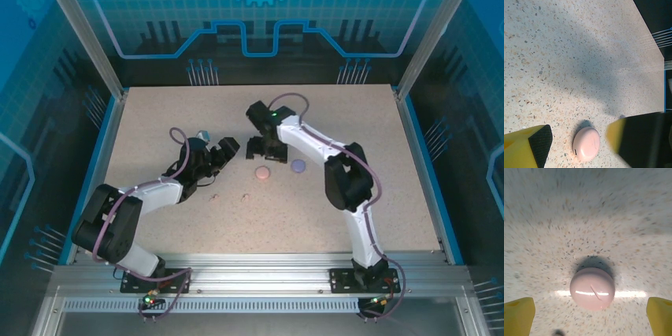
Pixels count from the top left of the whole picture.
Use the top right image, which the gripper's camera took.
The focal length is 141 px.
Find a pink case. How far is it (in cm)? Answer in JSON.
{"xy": [586, 143], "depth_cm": 20.8}
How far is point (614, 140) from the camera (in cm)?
13.8
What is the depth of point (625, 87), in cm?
36.1
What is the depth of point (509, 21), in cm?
14.9
